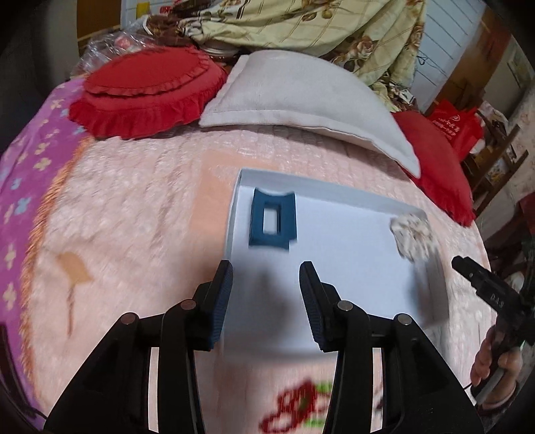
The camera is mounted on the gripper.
The distance between the lens and the blue clip is 0.230 m.
The white tray has a depth from the camera of 0.262 m.
The width across the blue clip works out to 0.047 m.
